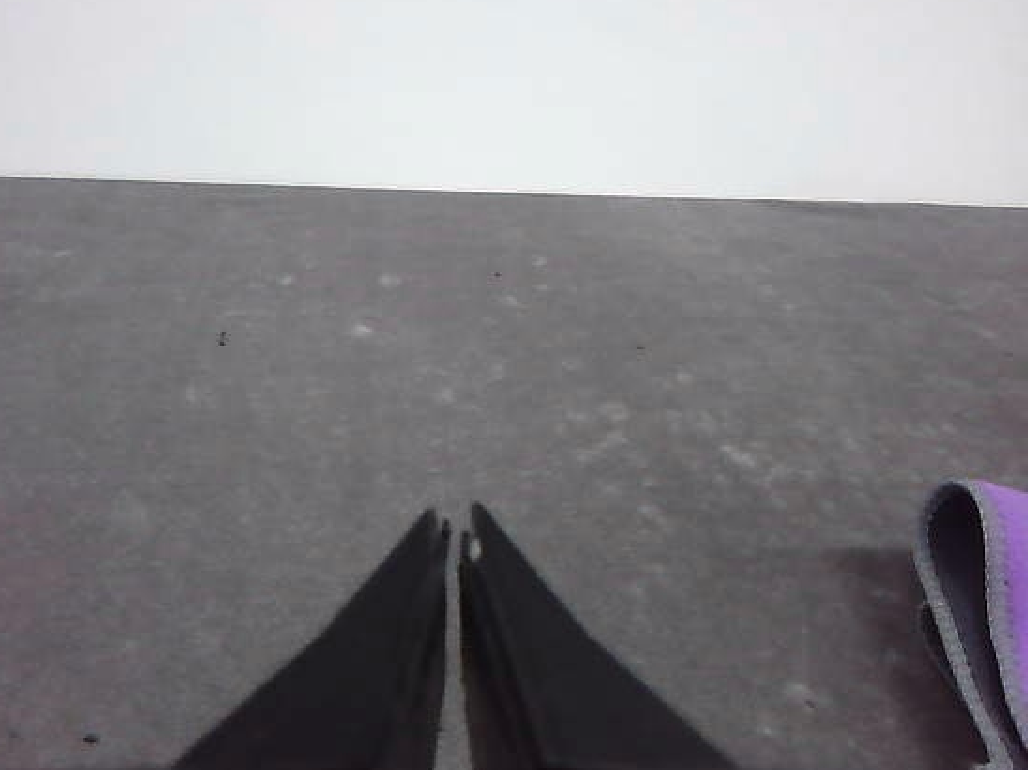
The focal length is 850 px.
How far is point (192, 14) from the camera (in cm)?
66.1
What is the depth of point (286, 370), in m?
0.445
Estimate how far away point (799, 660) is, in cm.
29.1
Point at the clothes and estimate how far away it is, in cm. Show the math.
Pixel: (976, 603)
Endpoints: (971, 481), (971, 722)
Span in pixels = 722 - 481 = 241 px
Physical span ≈ 7.8 cm
Distance = focal length * physical span / span in pixels = 850 * 7.8 / 241 = 27.5 cm
